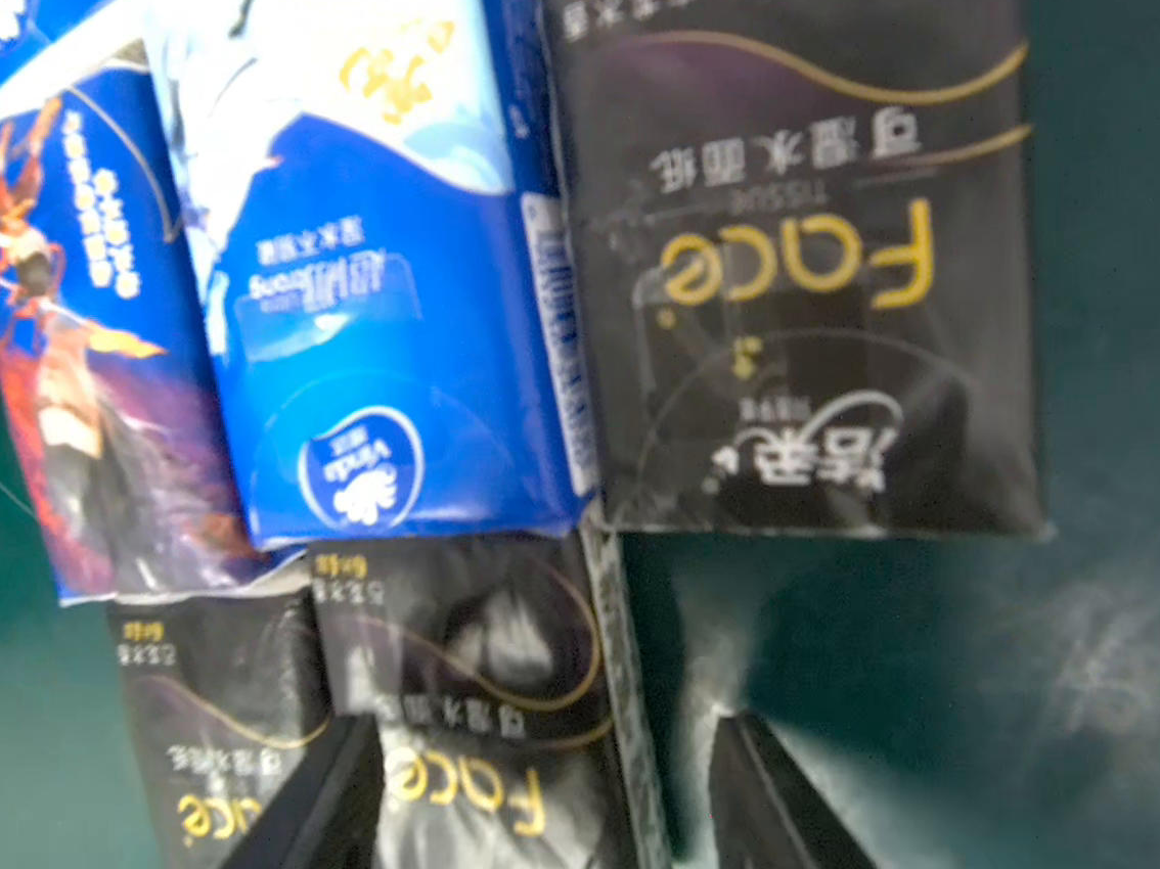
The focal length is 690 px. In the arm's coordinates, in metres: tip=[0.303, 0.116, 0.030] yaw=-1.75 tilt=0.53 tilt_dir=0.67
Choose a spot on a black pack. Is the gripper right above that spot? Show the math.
Black pack: at (501, 791)
Where the gripper would land: (516, 772)
Error right in the picture ≈ -0.002 m
Error up in the picture ≈ -0.002 m
Picture right, in the arm's axes = (cos(yaw), sin(yaw)) = (cos(-1.75), sin(-1.75)) = (-0.178, -0.984)
Picture up, in the arm's axes = (-sin(yaw), cos(yaw)) = (0.984, -0.178)
Move = error right * picture right + error up * picture up = -0.002 * (-0.178, -0.984) + (-0.002) * (0.984, -0.178) = (-0.002, 0.002) m
Target = tip + move = (0.303, 0.116) + (-0.002, 0.002) = (0.301, 0.118) m
Distance to move = sqrt((-0.002)^2 + 0.002^2) = 0.003 m
Lined up (within 0.02 m)? 0.003 < 0.02, so yes
